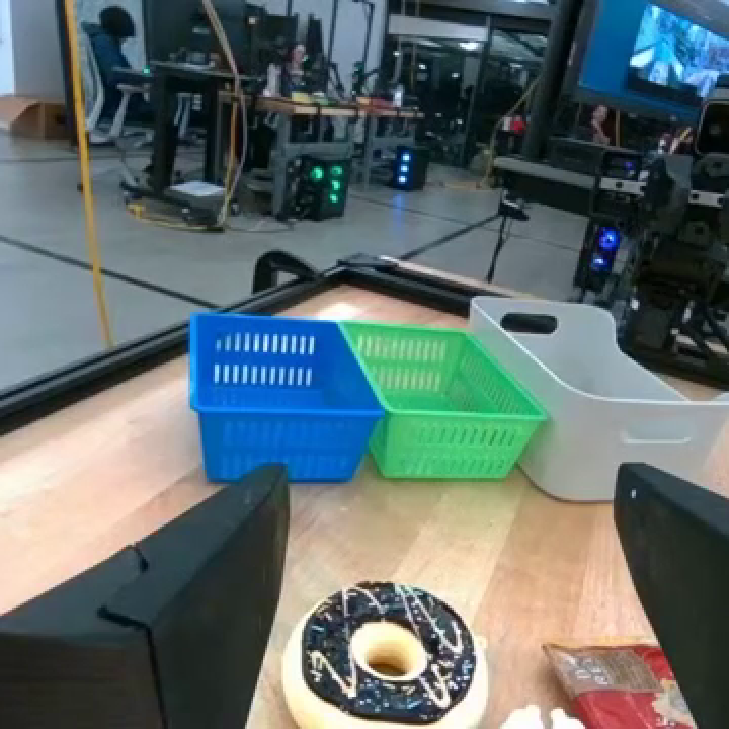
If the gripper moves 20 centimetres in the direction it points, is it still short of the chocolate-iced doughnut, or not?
Nope
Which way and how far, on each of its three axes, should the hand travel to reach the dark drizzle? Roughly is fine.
Left 1 centimetre, then down 14 centimetres, then forward 13 centimetres
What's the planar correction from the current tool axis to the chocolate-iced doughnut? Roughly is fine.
Left 1 centimetre, then down 14 centimetres
